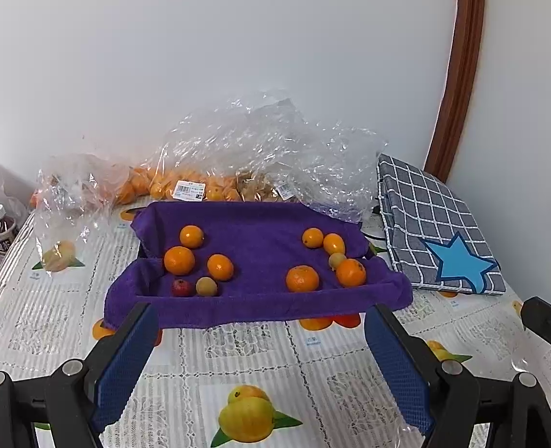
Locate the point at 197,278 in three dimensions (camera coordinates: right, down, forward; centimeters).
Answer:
(-10.2, 7.2, 37.8)

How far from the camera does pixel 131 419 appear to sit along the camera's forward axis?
209 mm

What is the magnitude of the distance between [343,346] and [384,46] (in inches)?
24.66

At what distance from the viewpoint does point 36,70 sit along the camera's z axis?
1.312ft

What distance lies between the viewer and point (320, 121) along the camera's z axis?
2.098 feet

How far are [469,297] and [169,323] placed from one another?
0.460m

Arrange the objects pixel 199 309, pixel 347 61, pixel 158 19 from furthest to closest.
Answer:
pixel 347 61 > pixel 158 19 > pixel 199 309

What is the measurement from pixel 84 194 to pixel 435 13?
2.849 feet

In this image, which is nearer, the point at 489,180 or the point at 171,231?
the point at 171,231

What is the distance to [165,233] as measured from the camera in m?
0.435

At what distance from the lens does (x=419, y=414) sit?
0.206 feet

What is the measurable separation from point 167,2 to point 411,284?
642 mm

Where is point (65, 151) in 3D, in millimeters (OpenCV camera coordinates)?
(-455, -159, 517)

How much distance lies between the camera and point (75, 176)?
0.412m

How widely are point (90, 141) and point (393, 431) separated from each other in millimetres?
704

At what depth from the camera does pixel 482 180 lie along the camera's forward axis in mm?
617

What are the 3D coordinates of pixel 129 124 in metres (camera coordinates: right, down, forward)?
(-0.297, -0.205, 0.533)

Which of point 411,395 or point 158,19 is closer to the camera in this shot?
point 411,395

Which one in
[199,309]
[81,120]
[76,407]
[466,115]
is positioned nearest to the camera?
[76,407]

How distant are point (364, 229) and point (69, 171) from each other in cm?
53.8

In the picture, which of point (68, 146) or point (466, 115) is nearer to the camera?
point (68, 146)

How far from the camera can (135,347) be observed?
0.279 ft

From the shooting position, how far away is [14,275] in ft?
1.011
